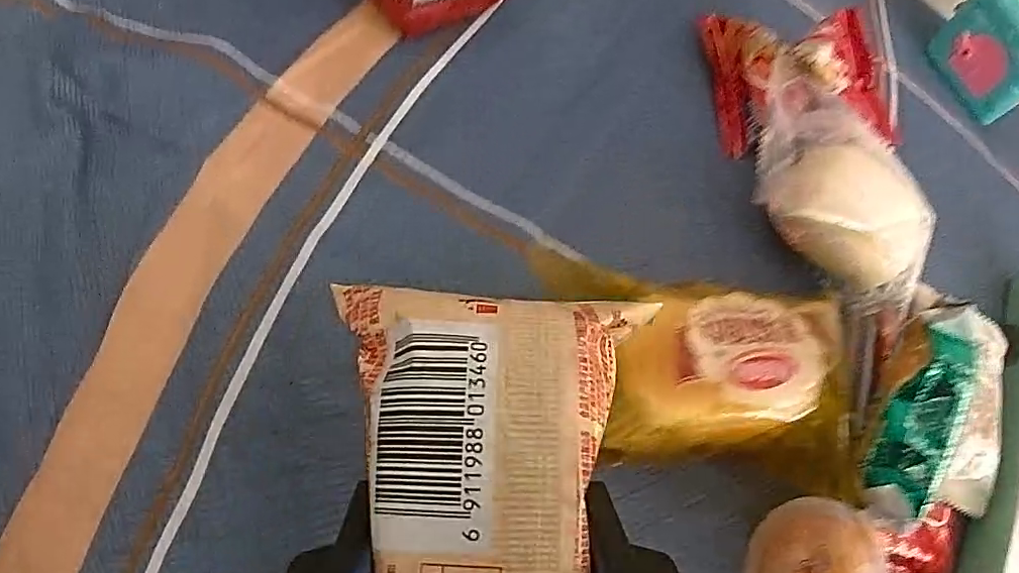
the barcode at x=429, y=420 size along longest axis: 39 mm
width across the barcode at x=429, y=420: 19 mm
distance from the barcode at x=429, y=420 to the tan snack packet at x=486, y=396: 10 mm
